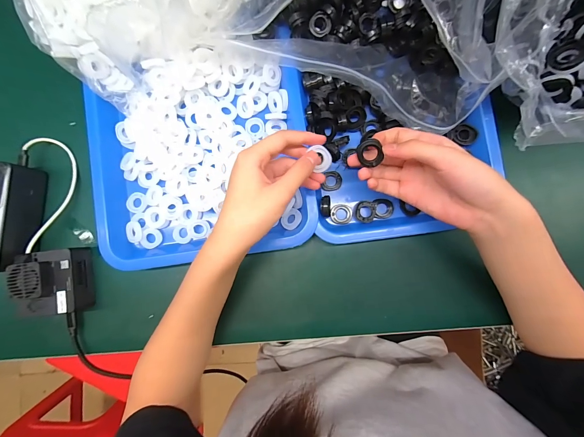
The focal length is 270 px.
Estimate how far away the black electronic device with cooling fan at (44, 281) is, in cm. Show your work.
Endpoints: (5, 279), (94, 279)
True size ≈ 10.6 cm
Size in pixels = 94 - 5 = 89 px
Distance = focal length * true size / size in pixels = 270 * 10.6 / 89 = 32.2 cm
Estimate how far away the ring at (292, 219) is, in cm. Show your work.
Endpoints: (299, 210), (283, 227)
True size ≈ 2.8 cm
Size in pixels = sqrt((299 - 283)^2 + (227 - 210)^2) = 23 px
Distance = focal length * true size / size in pixels = 270 * 2.8 / 23 = 32.9 cm
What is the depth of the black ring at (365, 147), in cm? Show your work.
Endpoints: (370, 138), (370, 167)
True size ≈ 2.8 cm
Size in pixels = 167 - 138 = 29 px
Distance = focal length * true size / size in pixels = 270 * 2.8 / 29 = 26.1 cm
